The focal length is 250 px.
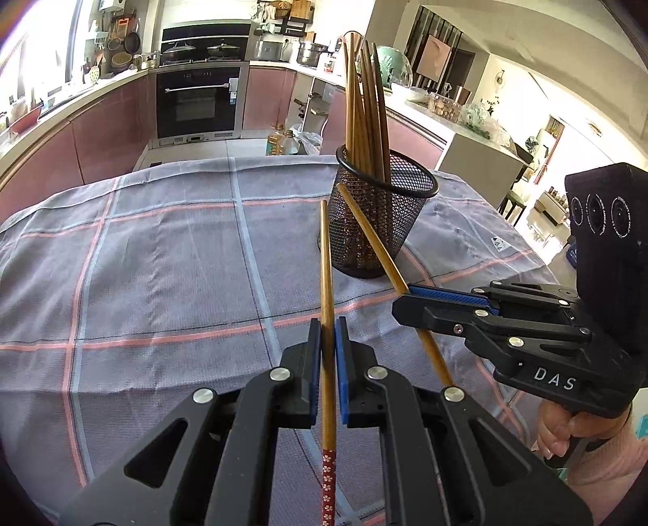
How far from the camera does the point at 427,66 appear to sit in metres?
2.54

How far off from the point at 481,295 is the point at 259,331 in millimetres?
150

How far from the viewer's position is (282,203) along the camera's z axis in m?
0.28

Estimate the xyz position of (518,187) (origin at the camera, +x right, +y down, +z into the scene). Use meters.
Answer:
(3.949, -1.515, 3.826)

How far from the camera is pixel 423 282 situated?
0.789 feet

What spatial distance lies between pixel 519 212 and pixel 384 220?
2.43m

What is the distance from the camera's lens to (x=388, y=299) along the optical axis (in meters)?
0.22

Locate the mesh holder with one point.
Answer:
[381, 227]

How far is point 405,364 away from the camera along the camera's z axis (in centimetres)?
17.6

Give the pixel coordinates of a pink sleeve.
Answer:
(605,470)

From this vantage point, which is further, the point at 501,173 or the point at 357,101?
the point at 501,173

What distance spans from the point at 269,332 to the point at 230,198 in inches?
6.72

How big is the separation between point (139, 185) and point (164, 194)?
49 millimetres

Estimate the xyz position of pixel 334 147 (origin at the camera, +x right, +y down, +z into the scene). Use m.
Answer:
(0.046, -0.625, 1.265)

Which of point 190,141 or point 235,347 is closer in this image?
point 235,347

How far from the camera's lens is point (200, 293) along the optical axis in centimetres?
17.9

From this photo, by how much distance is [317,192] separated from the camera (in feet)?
1.01

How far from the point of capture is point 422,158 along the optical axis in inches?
28.22

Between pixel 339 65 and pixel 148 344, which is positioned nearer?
pixel 148 344
